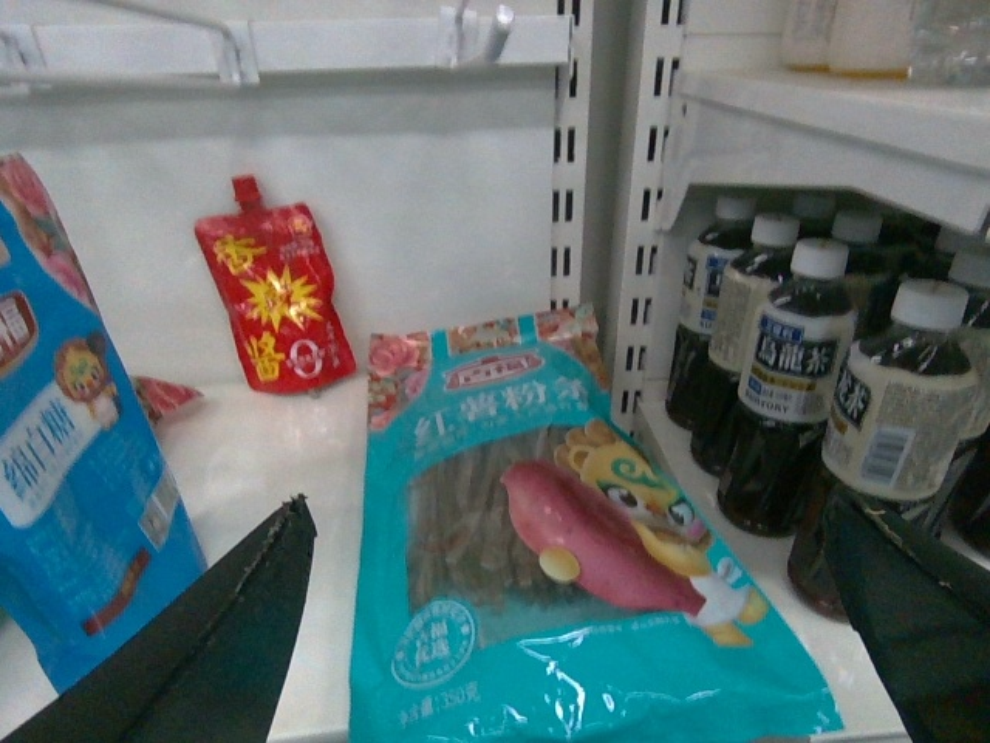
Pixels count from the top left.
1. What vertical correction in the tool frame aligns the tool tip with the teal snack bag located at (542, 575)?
15.9 cm down.
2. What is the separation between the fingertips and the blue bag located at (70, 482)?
26.0 cm.
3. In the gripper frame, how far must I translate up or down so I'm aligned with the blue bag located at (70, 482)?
10.0 cm down.
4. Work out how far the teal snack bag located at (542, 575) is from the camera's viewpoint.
30.0 cm.
